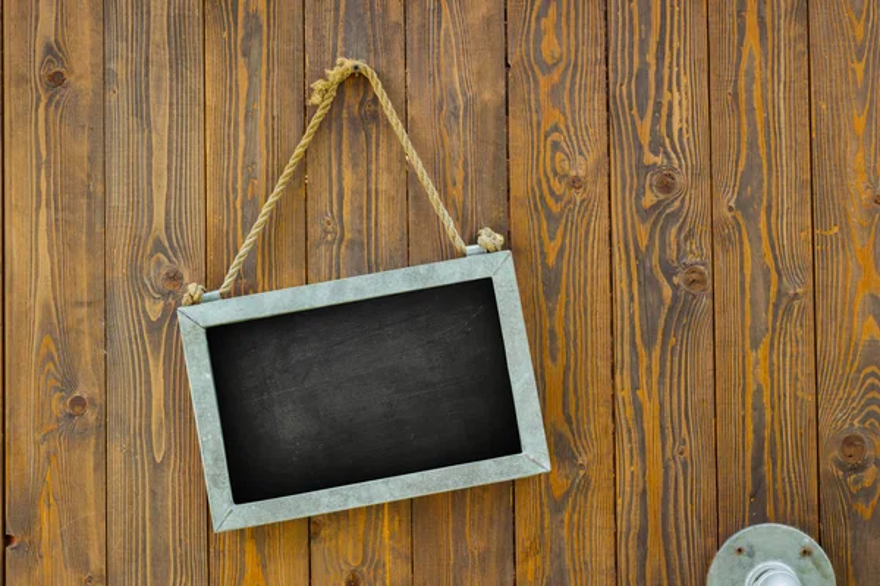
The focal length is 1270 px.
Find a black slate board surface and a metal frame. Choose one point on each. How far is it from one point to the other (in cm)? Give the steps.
Black slate board surface: at (363, 390), depth ≈ 125.5 cm
Metal frame: at (348, 295), depth ≈ 124.5 cm
Gap in the image plane ≈ 9.6 cm
Depth gap = 125.5 - 124.5 = 1.0 cm
Straight-line distance = √(gap in the image plane² + depth gap²) = √(9.6² + 1.0²) = 9.7 cm
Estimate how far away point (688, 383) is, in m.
1.295
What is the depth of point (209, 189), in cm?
130.2
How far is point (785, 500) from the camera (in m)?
1.291
